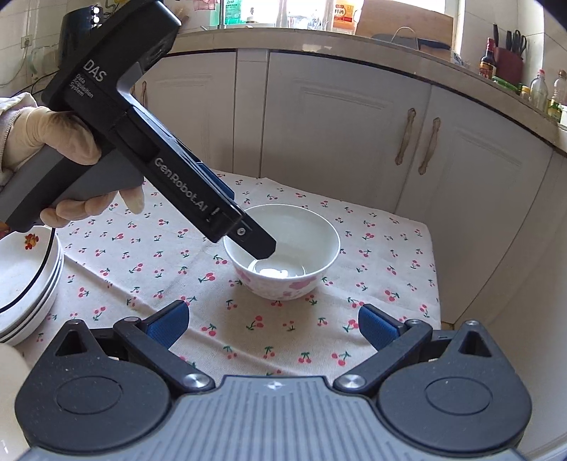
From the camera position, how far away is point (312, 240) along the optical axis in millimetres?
277

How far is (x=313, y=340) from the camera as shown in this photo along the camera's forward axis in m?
0.216

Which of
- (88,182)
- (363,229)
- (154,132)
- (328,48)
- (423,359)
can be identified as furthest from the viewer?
(328,48)

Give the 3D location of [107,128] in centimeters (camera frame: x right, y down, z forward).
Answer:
(-8.6, -5.9, 10.6)

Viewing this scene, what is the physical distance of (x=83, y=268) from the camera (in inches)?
9.94

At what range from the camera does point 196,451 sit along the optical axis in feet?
0.104

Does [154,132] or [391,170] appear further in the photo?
[391,170]

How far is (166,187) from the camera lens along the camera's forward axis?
0.382 ft

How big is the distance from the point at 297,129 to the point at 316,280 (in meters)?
0.497

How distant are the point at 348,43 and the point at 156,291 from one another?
549 mm

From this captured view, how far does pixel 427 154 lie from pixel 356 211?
0.990 feet

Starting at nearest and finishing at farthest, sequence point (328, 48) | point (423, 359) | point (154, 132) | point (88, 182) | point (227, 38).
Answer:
point (423, 359) < point (154, 132) < point (88, 182) < point (328, 48) < point (227, 38)

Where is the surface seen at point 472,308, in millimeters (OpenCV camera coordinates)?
(643, 214, 662)

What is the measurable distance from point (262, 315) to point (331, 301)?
0.225 feet

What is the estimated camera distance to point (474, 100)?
0.390m

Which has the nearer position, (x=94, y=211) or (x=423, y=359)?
(x=423, y=359)

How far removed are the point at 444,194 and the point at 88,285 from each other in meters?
0.721

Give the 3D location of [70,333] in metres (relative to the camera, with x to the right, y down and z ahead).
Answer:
(-0.066, 0.029, 0.063)

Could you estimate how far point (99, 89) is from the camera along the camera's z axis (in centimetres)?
9.5

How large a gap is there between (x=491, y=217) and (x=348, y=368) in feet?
2.050

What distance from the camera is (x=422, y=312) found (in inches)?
9.49

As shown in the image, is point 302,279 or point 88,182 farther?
point 302,279

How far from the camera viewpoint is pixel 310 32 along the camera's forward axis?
1.368 feet
